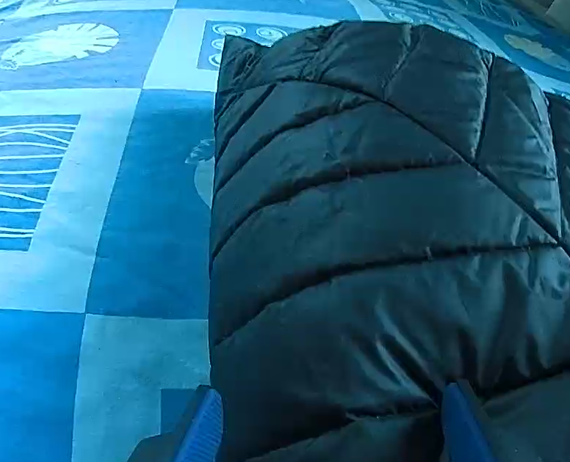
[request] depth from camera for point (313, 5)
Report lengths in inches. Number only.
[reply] 21.8
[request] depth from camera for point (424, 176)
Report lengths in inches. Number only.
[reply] 5.6
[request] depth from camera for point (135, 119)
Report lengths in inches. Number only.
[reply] 13.1
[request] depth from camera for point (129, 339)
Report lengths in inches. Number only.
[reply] 8.2
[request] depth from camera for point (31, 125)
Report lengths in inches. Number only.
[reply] 12.0
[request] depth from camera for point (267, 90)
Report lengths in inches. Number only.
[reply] 7.9
